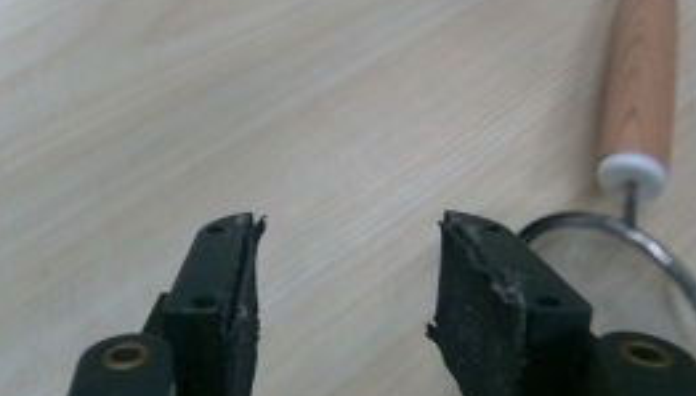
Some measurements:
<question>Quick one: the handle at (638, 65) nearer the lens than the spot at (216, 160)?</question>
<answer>No</answer>
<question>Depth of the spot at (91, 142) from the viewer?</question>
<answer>Approx. 17.4 centimetres</answer>
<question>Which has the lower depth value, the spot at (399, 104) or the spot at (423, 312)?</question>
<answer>The spot at (423, 312)</answer>
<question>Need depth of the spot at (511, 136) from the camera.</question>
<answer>Approx. 20.1 centimetres</answer>
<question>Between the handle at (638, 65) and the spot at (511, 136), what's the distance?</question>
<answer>Approx. 5.6 centimetres</answer>
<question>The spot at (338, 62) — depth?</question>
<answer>Approx. 20.3 centimetres</answer>
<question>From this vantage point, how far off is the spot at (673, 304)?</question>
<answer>Approx. 19.1 centimetres</answer>
